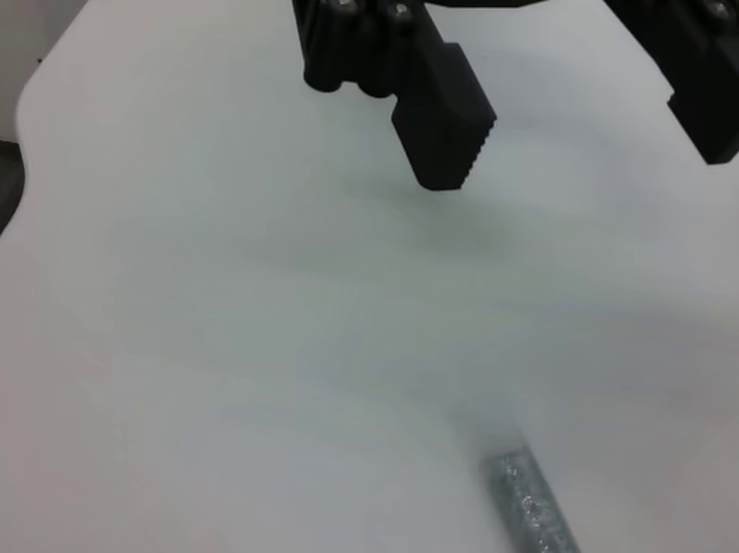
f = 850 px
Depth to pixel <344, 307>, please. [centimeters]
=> Somewhere near 26 centimeters.
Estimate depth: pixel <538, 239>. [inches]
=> Roughly 11 inches.
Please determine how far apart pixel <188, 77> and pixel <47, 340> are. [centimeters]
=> I get 13 centimeters.
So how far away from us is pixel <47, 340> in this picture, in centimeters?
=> Approximately 24 centimeters.
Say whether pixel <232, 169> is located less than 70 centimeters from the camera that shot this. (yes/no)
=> Yes
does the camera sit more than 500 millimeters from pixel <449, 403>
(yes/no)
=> No
